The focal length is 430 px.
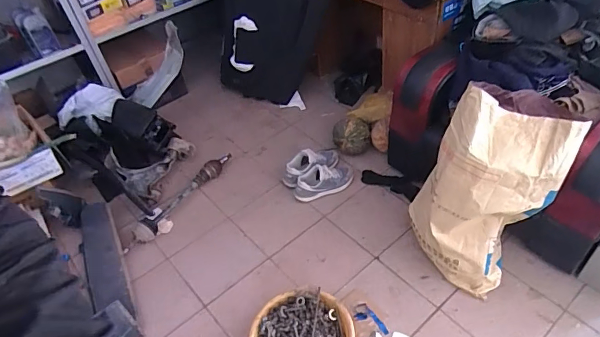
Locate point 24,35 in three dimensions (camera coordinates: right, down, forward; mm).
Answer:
(-1160, -559, 1905)

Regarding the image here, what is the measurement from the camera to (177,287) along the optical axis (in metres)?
1.638

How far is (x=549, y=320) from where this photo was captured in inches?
54.09

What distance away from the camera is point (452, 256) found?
1.449 meters

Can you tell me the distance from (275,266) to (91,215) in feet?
2.768

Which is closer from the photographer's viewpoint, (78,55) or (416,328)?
(416,328)

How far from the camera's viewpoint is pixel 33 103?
2.231 metres

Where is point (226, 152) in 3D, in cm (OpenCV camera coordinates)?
(-34.9, -7.2, 207.8)

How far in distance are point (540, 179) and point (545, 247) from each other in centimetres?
37.0

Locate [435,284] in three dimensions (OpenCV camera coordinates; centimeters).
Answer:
(49.5, 42.3, 151.6)

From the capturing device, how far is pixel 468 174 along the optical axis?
4.157 ft

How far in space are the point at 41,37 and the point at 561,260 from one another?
2.214 m

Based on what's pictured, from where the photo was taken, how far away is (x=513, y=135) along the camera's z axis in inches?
48.62

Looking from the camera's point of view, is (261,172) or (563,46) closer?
(563,46)

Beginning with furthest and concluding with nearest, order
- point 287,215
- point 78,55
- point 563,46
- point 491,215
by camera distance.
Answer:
point 78,55
point 287,215
point 563,46
point 491,215

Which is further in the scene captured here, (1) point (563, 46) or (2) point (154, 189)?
(2) point (154, 189)

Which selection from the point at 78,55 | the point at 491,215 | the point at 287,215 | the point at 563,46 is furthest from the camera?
the point at 78,55

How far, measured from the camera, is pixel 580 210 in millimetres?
1290

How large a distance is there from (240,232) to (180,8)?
3.939ft

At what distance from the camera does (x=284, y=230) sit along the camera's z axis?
176.2 cm

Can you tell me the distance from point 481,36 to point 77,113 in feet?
5.846

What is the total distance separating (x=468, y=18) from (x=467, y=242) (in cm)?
97.2

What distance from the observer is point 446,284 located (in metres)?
1.516
